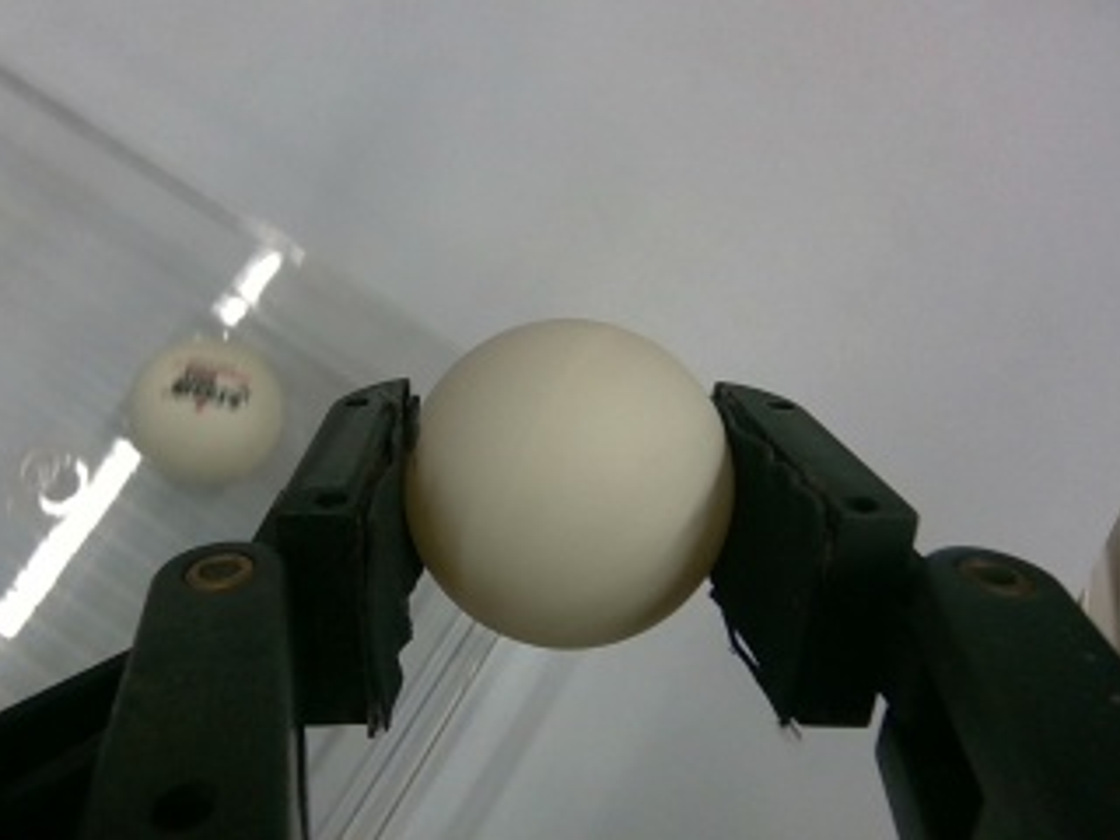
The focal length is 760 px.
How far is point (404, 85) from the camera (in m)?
0.255
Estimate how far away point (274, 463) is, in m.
0.232
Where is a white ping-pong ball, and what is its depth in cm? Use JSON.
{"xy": [204, 393], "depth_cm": 18.9}
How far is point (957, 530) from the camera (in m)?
0.250
